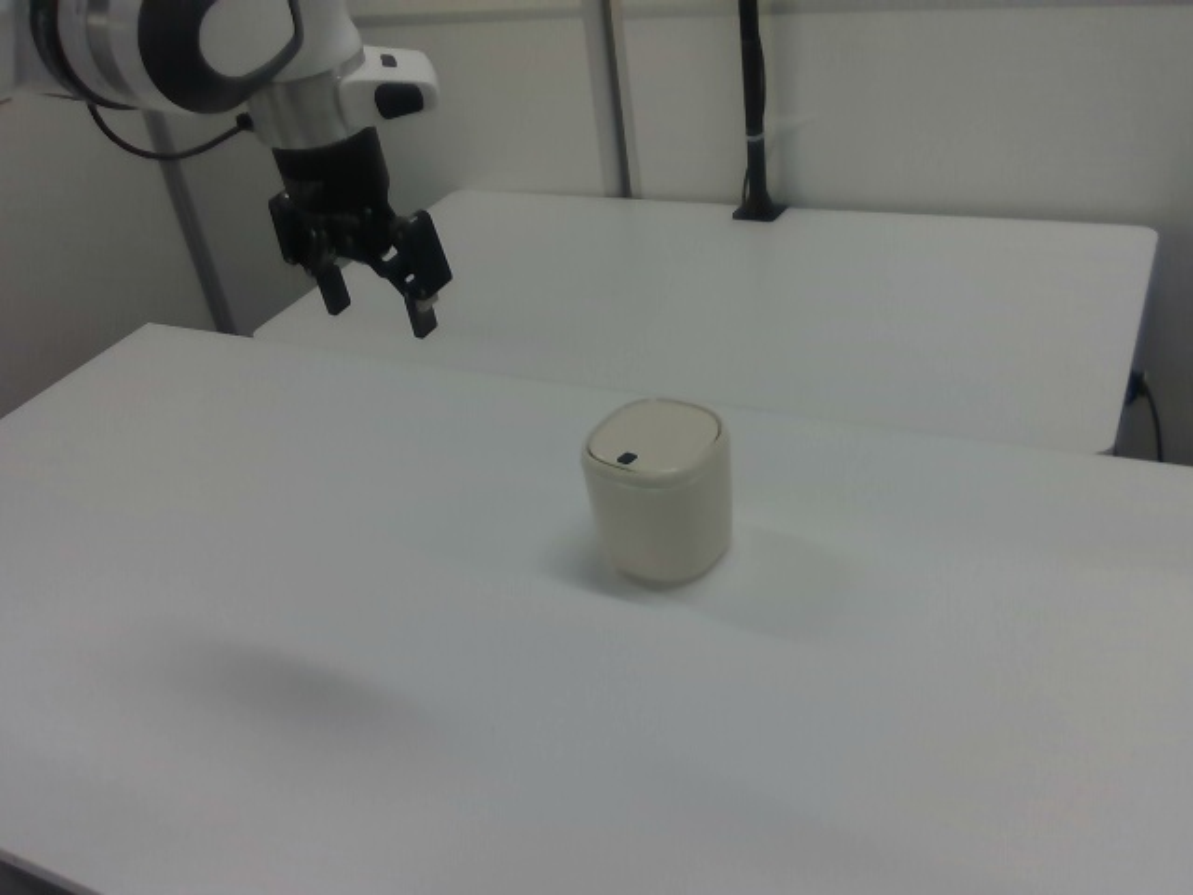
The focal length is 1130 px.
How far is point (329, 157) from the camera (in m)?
0.779
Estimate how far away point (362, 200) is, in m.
0.806
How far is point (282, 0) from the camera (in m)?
0.679
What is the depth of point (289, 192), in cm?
80.8
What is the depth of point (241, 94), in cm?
68.4
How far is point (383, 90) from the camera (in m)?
0.763
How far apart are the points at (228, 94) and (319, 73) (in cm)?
8.4
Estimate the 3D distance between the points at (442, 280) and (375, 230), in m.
0.061
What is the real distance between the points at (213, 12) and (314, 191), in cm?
16.7
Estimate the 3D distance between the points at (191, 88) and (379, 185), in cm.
17.9
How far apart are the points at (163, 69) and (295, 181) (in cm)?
15.8
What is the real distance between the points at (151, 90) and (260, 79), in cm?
6.4
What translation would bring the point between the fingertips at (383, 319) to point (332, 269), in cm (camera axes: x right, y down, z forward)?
-4.1, -4.1, 0.1
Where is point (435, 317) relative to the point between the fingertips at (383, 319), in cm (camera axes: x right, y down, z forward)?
4.7, 0.2, -3.3
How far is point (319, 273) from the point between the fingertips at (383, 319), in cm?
6.1
